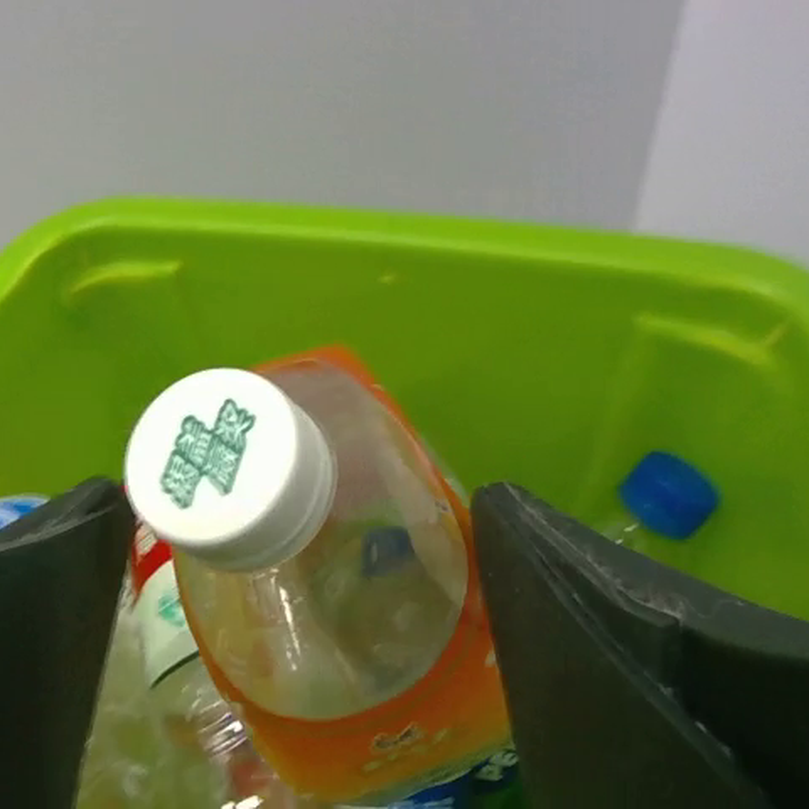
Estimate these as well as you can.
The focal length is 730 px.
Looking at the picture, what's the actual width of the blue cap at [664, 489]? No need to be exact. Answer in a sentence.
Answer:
The width across the blue cap at [664, 489] works out to 3cm.
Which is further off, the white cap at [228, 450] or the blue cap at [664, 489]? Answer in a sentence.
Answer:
In terms of distance to the camera, between the white cap at [228, 450] and the blue cap at [664, 489] the larger belongs to the blue cap.
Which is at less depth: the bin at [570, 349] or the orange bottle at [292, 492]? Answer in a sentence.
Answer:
Looking at the bin at [570, 349] and the orange bottle at [292, 492], the camera sits closer to the orange bottle.
